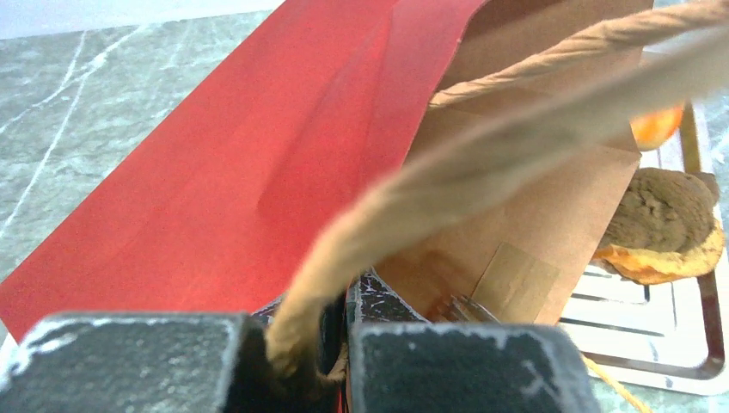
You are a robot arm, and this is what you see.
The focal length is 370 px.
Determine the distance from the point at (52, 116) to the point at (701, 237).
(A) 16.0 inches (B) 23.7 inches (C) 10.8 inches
B
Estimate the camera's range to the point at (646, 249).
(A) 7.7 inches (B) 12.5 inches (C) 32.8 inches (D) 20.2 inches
B
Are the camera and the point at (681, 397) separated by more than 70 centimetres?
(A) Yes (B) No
B
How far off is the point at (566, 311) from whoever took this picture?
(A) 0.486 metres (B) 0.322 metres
B
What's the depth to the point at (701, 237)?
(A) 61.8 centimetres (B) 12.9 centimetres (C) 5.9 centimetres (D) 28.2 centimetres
D
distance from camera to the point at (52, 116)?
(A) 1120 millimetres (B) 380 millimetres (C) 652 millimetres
B
